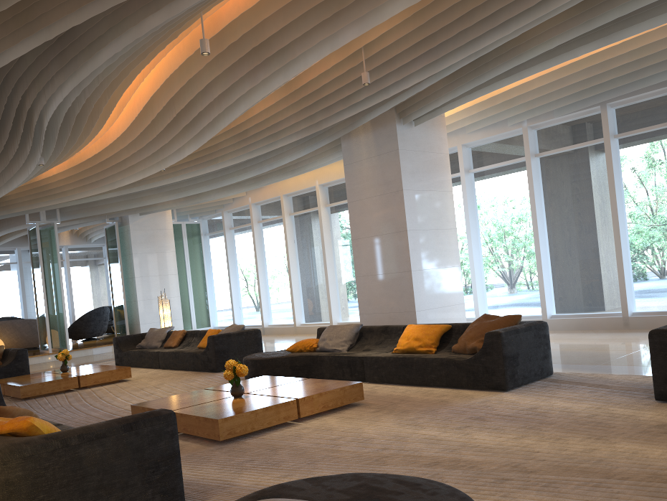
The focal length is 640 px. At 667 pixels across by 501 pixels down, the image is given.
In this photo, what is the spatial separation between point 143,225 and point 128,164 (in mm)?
5774

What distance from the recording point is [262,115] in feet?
33.0

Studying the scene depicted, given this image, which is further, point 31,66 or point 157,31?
point 31,66

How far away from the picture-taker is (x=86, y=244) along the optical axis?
2330cm

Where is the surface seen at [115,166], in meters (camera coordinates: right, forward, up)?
(-4.08, 12.07, 1.56)

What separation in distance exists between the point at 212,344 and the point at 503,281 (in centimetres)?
539

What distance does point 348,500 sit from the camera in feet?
8.23

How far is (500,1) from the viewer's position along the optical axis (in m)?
6.22

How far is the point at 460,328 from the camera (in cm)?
711

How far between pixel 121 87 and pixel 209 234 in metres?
10.6

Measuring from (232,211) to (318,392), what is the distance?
41.8ft

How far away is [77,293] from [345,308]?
12931 millimetres

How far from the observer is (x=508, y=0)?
20.1ft

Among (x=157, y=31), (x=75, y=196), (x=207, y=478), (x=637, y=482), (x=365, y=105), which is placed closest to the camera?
(x=637, y=482)

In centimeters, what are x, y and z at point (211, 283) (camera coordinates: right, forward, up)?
(-366, 1907, -98)

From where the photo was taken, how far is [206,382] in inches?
344

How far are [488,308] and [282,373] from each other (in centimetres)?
526

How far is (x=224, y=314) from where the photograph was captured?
61.2 ft

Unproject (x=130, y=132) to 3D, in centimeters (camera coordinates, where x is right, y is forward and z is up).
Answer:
(-332, 1054, 192)

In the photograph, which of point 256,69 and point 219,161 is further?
point 219,161

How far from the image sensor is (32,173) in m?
11.2

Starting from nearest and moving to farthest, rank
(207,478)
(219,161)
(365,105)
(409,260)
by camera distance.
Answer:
(207,478), (365,105), (409,260), (219,161)
